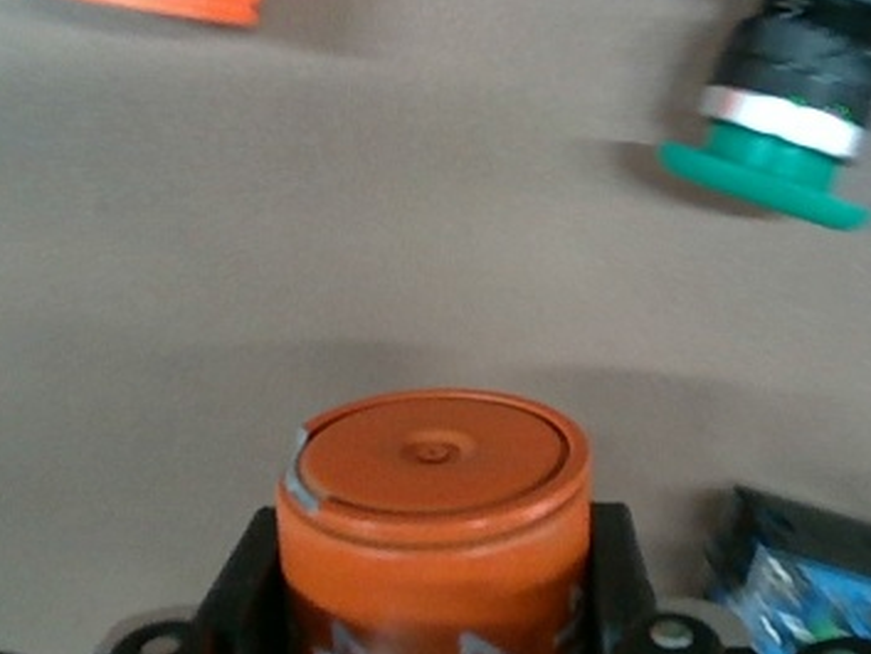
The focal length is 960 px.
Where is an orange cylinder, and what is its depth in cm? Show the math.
Location: (433, 507)
Opposite edges: (287, 583), (583, 583)
Apparent size = 583 − 287 = 296 px
Real size ≈ 4.0 cm
Distance from the camera = focal length × real size / apparent size = 960 × 4.0 / 296 = 13.0 cm
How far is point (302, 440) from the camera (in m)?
0.143
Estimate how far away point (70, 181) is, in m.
0.194
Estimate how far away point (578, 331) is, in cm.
19.6
